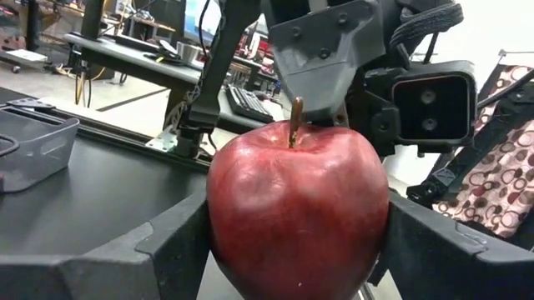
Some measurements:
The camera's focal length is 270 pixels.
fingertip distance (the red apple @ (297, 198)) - 1.5 inches
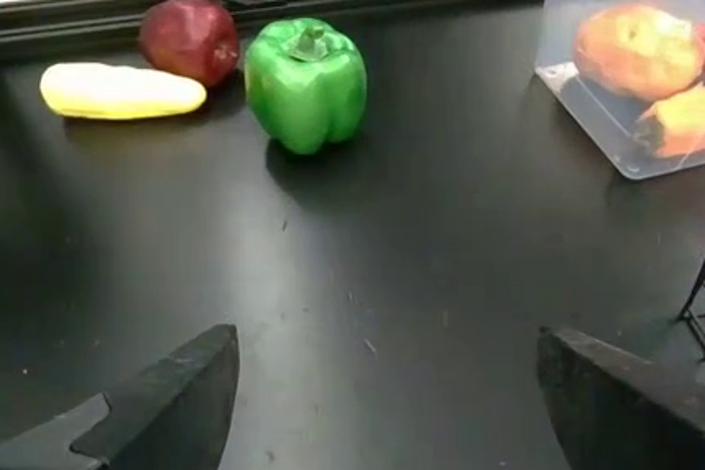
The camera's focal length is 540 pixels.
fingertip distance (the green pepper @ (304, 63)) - 10.8 inches
